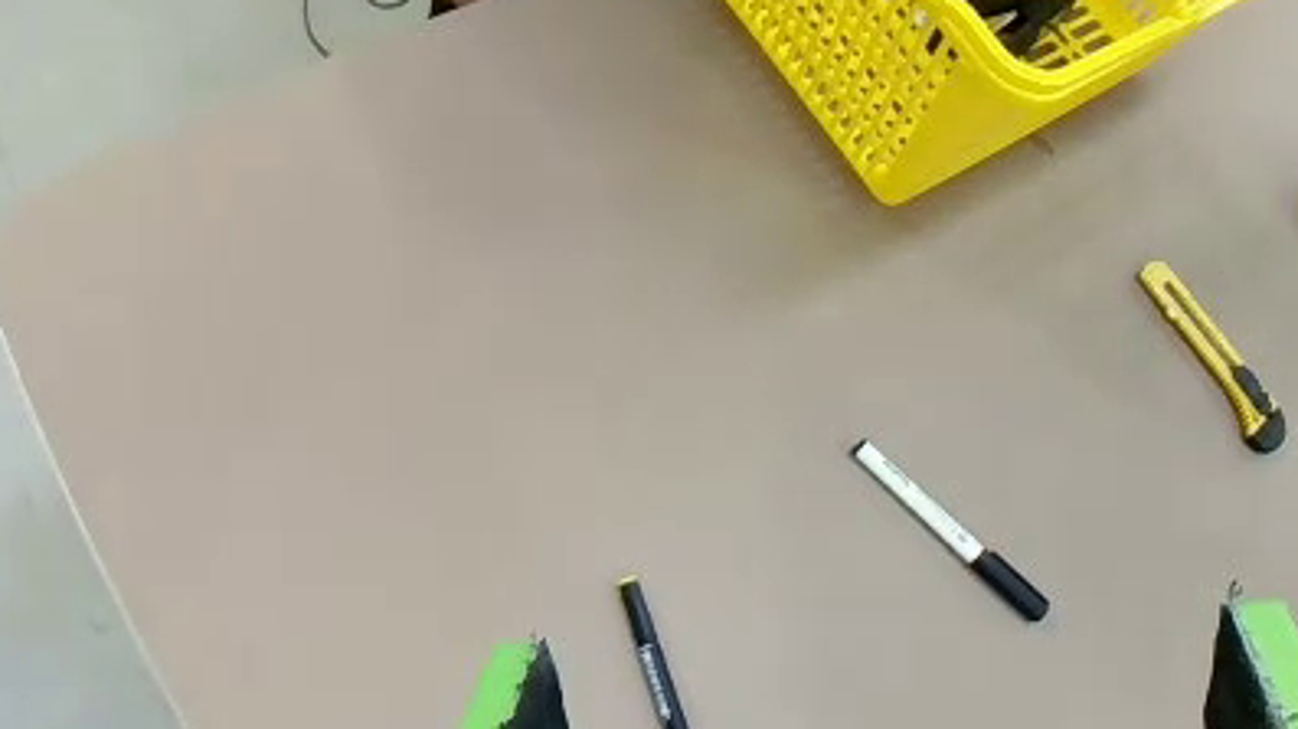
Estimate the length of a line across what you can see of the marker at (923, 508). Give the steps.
Real span ≈ 13.9 cm
Endpoints: (854, 447), (1044, 616)
Span in pixels = √((1044 - 854)² + (616 - 447)²) = 254 px
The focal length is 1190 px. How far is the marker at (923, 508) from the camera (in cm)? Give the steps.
Distance from the camera = focal length · real span / span in pixels = 1190 · 13.9 / 254 = 65.1 cm
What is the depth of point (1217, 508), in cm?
68.6
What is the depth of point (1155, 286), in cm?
73.4
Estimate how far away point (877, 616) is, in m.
0.587
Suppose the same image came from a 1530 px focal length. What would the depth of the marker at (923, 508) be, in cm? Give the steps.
Distance from the camera = focal length · real span / span in pixels = 1530 · 13.9 / 254 = 83.7 cm
